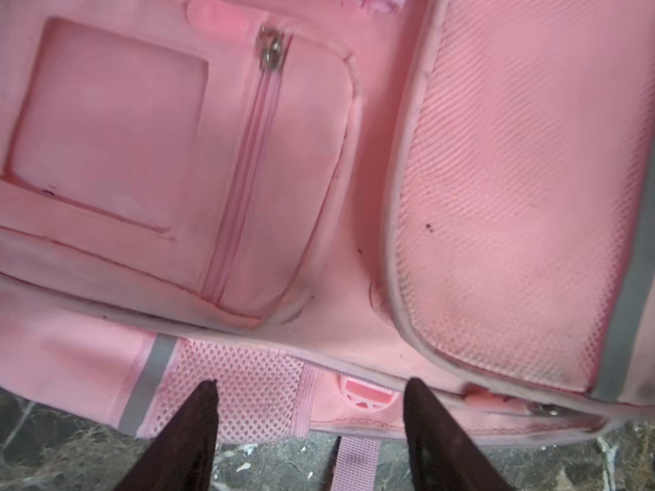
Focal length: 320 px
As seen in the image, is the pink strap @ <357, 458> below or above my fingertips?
below
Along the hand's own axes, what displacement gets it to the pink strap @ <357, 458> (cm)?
right by 3.4cm, down by 13.7cm, forward by 5.7cm
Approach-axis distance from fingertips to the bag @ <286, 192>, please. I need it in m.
0.053m
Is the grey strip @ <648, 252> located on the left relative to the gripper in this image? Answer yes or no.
no
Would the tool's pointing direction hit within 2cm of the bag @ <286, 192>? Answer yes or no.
no
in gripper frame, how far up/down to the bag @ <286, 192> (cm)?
up by 3.9cm
